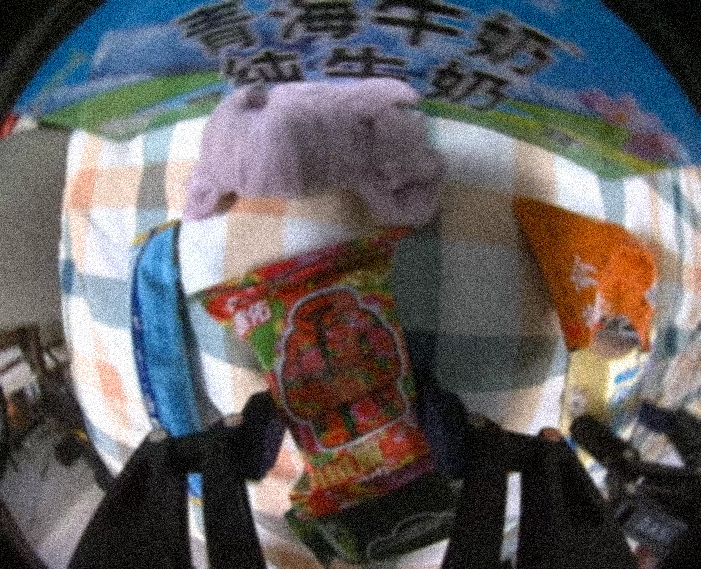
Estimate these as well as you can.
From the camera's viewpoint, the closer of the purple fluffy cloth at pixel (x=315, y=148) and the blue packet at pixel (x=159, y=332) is the purple fluffy cloth.
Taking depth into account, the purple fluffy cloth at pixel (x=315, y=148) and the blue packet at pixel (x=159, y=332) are 10.6 cm apart.
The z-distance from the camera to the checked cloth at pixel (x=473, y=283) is 10.4 cm.
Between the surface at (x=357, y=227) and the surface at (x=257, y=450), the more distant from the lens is the surface at (x=357, y=227).
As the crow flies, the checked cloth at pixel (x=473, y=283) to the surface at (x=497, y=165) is 5.5 cm.
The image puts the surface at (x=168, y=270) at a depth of 10.5 cm.
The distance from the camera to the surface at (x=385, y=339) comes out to 9.4 cm.
